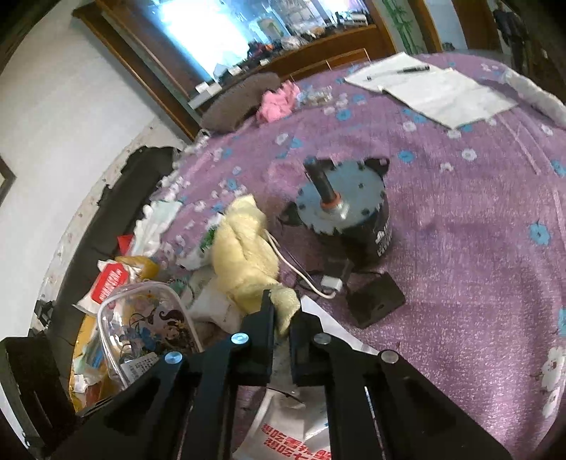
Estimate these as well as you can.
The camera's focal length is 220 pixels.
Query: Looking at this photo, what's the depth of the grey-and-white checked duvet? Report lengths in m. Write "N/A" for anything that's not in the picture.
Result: N/A
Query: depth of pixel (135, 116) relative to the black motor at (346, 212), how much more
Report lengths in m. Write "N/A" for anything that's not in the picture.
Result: Approx. 1.105 m
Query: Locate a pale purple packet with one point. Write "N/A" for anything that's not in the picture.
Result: N/A
